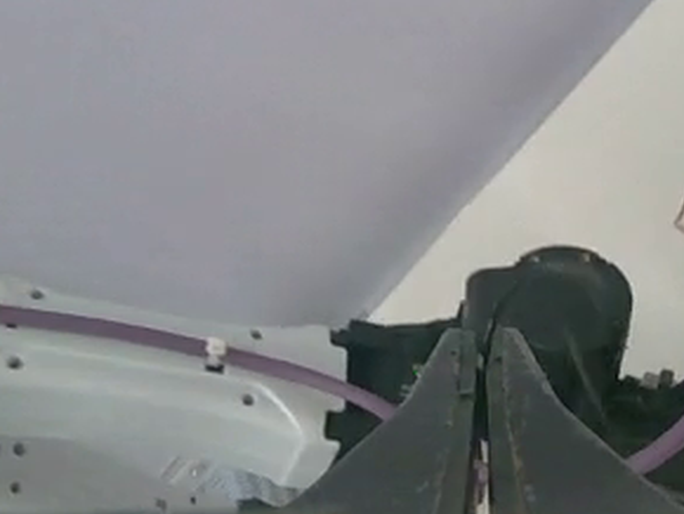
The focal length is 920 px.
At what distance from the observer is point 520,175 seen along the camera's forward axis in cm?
79.9

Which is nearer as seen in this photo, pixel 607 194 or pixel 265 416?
pixel 265 416

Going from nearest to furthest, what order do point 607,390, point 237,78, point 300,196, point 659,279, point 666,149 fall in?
point 607,390, point 659,279, point 666,149, point 237,78, point 300,196

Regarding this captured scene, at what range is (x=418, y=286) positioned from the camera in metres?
0.824

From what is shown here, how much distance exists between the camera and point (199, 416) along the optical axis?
1.314ft

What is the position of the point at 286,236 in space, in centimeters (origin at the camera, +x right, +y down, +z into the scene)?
(-4.8, -1.9, 87.0)

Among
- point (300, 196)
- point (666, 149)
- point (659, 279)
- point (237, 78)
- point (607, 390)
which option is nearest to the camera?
point (607, 390)

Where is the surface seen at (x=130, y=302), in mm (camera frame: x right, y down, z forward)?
(-181, 40, 849)

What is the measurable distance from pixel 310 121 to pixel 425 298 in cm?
18.5

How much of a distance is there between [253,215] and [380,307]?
0.141m

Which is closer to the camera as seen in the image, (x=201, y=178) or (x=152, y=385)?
(x=152, y=385)

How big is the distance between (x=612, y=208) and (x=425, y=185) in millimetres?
237

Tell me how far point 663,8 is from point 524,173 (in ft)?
0.626

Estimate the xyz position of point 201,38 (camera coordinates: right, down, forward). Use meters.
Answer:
(-0.109, -0.175, 0.756)

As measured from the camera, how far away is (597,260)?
0.378 m

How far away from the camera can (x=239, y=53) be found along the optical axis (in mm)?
771

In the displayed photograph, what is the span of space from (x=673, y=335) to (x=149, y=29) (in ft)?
1.503

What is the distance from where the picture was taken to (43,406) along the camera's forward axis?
396 millimetres

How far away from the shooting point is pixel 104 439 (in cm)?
41.1

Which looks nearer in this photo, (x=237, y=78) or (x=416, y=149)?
(x=237, y=78)

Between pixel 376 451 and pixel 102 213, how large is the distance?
73.6 centimetres

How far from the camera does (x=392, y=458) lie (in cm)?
9.2

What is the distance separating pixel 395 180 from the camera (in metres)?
0.877
